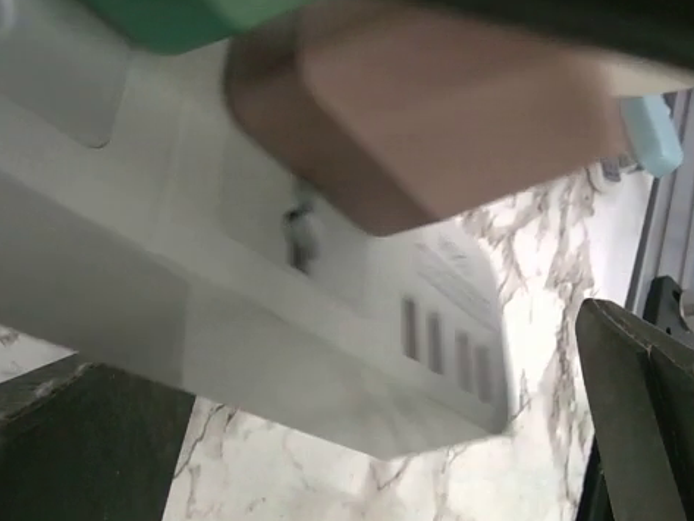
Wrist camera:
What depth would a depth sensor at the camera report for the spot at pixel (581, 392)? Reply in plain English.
I'd estimate 34 centimeters.
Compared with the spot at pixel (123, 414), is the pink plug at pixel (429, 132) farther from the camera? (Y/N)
N
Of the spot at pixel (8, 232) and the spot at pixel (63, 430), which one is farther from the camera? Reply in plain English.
The spot at pixel (63, 430) is further away.
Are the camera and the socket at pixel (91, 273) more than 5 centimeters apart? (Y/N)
Y
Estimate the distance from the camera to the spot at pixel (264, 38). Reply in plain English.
Approximately 8 centimeters.
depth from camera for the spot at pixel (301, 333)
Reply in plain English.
Around 8 centimeters.
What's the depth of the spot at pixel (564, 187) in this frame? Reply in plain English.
Its depth is about 37 centimeters.
